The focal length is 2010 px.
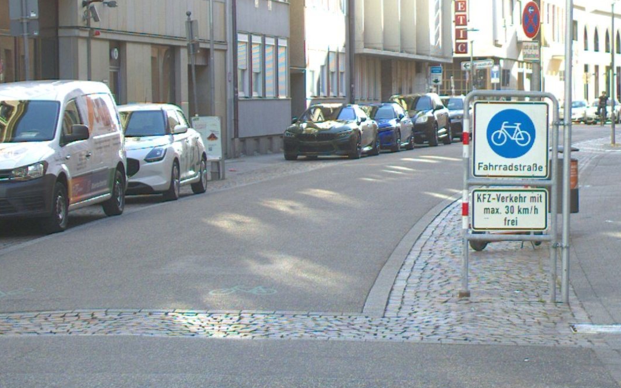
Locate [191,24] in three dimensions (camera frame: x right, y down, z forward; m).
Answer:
(-2.67, -3.80, 45.22)

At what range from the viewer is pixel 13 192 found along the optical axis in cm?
2303

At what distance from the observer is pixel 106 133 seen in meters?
25.2

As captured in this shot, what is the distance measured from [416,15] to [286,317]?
60.1 meters

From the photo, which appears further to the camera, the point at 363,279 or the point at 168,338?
the point at 363,279

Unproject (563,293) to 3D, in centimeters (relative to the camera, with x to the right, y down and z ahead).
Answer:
(203, 79, 1617)

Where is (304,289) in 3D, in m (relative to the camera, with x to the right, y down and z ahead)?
(-0.04, 0.76, 16.18)

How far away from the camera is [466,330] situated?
1374cm

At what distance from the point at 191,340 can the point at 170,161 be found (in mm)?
17125

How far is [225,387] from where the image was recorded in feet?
34.7

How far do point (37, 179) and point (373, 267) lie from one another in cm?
643

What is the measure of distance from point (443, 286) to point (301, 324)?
2.94 meters

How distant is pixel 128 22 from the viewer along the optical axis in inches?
1598

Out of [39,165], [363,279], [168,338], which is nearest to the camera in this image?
[168,338]

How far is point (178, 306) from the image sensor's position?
1491cm

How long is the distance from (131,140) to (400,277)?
9.79m

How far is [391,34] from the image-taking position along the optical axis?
70347 millimetres

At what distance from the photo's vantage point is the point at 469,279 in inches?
672

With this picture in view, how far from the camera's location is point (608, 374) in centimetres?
1158

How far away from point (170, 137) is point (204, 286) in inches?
553

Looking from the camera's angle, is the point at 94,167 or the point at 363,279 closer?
the point at 363,279

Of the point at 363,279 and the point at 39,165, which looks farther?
the point at 39,165

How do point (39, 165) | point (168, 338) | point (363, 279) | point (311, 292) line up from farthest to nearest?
point (39, 165)
point (363, 279)
point (311, 292)
point (168, 338)
